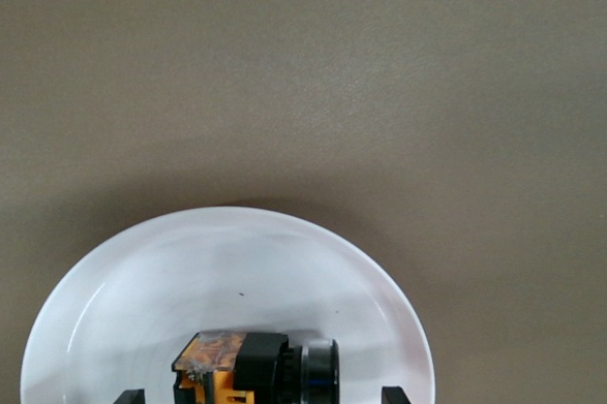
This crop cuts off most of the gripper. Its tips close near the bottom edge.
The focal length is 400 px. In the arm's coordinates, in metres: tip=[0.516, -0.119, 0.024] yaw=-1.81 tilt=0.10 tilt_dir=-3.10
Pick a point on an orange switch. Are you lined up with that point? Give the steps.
Orange switch: at (258, 379)
Where the gripper would land: (263, 395)
Offset right in the picture ~ -0.002 m
Offset up in the picture ~ 0.010 m
Picture right, in the arm's axes = (cos(yaw), sin(yaw)) = (cos(-1.81), sin(-1.81)) = (-0.237, -0.972)
Picture up, in the arm's axes = (-sin(yaw), cos(yaw)) = (0.972, -0.237)
Move = offset right * picture right + offset up * picture up = -0.002 * (-0.237, -0.972) + 0.010 * (0.972, -0.237) = (0.010, 0.000) m
Target = tip + move = (0.516, -0.119) + (0.010, 0.000) = (0.526, -0.119) m
Distance to move = sqrt(0.010**2 + 0.000**2) = 0.010 m
Lined up (within 0.02 m)? 0.010 < 0.02, so yes
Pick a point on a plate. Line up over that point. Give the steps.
Plate: at (113, 311)
Where the gripper would land: (263, 395)
Offset right in the picture ~ -0.069 m
Offset up in the picture ~ 0.027 m
Picture right, in the arm's axes = (cos(yaw), sin(yaw)) = (cos(-1.81), sin(-1.81)) = (-0.237, -0.972)
Picture up, in the arm's axes = (-sin(yaw), cos(yaw)) = (0.972, -0.237)
Move = offset right * picture right + offset up * picture up = -0.069 * (-0.237, -0.972) + 0.027 * (0.972, -0.237) = (0.043, 0.061) m
Target = tip + move = (0.516, -0.119) + (0.043, 0.061) = (0.559, -0.058) m
Distance to move = sqrt(0.043**2 + 0.061**2) = 0.075 m
Lined up before the move (within 0.02 m)? 0.075 >= 0.02, so no
